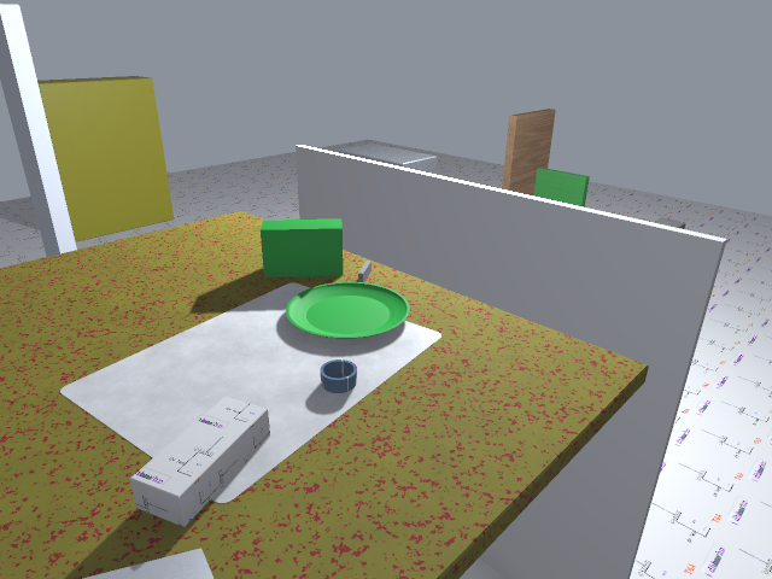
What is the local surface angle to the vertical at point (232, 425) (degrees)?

90°.

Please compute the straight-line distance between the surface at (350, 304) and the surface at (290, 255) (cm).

16.8 centimetres.

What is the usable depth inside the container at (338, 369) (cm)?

1.9 centimetres.

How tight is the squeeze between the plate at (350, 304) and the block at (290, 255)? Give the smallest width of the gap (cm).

6.4 centimetres.

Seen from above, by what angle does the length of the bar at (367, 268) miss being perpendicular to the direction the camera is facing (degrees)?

78°.

